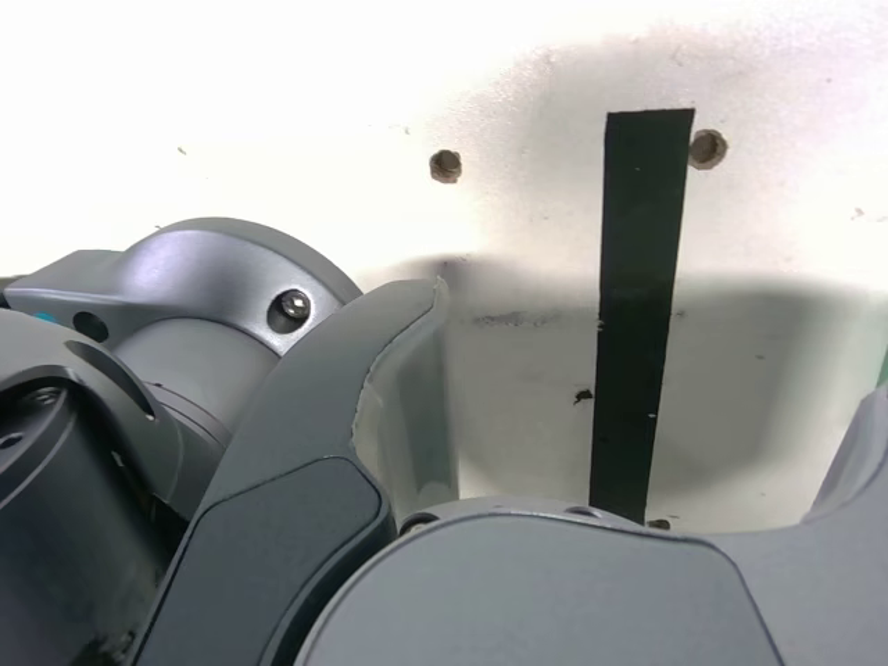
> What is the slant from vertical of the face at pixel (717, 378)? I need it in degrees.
90
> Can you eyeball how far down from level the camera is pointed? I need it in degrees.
57
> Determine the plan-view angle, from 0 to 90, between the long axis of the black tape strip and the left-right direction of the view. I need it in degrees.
84
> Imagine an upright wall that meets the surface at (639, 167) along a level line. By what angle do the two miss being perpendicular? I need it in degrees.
1
